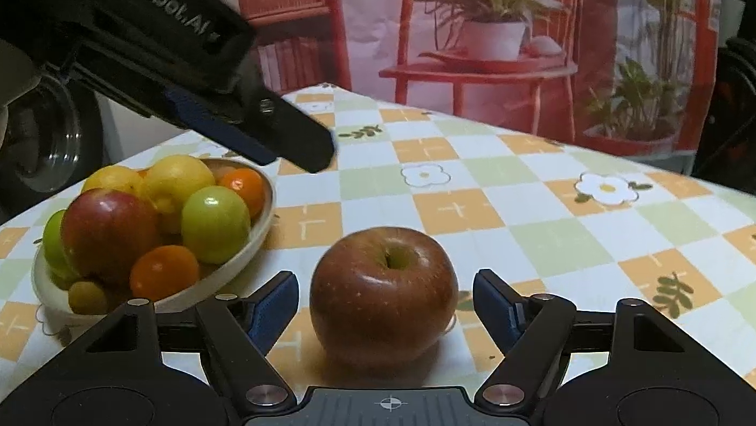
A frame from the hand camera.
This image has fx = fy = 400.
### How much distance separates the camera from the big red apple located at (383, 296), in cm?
12.9

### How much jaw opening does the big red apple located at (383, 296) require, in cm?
5.4

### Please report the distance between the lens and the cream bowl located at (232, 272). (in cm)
21.1

